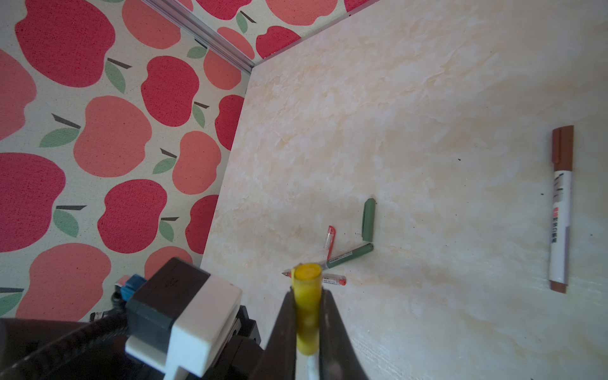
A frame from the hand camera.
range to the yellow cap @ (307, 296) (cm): 8.2
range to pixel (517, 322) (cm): 19.7
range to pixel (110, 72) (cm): 52.0
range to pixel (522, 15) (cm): 24.8
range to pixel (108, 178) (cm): 52.7
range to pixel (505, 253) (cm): 21.2
